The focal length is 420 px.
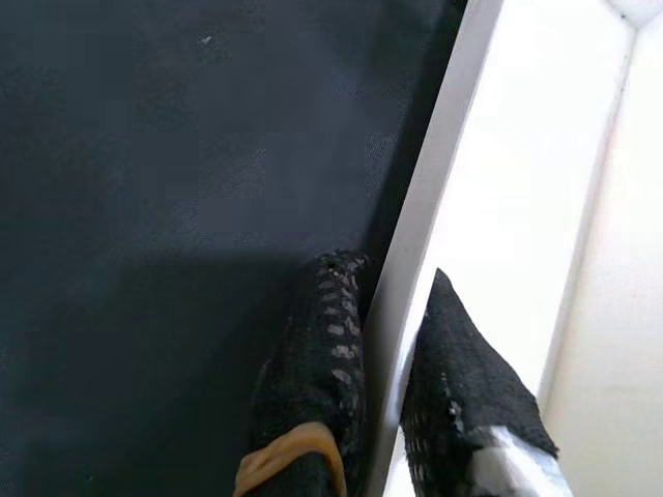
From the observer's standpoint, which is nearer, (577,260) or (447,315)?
(447,315)

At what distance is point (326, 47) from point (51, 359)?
0.116 m

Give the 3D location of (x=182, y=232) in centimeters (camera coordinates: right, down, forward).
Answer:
(-3.9, -0.3, 10.9)

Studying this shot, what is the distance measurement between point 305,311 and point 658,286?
0.140m

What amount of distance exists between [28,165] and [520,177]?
0.155 metres

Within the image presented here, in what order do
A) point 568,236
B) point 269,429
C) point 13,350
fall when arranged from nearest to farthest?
1. point 269,429
2. point 13,350
3. point 568,236

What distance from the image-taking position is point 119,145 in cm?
11.0

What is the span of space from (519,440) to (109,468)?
8.6 cm

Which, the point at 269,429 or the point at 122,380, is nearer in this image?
the point at 269,429

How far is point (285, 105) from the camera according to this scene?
0.414ft

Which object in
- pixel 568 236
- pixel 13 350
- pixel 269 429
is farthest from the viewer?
pixel 568 236

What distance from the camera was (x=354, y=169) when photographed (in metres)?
0.127

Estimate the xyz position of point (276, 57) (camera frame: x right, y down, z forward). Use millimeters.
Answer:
(-17, -57, 129)

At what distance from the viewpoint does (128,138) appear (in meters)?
0.111

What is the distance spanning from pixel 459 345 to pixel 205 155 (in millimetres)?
85

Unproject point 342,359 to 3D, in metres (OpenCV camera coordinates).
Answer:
(0.002, 0.017, 0.061)

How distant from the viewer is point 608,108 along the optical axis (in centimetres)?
17.9

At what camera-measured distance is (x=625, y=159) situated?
16.8 centimetres

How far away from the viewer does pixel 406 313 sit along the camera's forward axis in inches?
2.80

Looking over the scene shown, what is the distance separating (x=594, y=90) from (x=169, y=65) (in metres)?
0.169

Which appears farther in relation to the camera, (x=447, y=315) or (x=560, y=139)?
(x=560, y=139)

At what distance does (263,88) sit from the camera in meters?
0.125

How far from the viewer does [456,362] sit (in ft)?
0.201
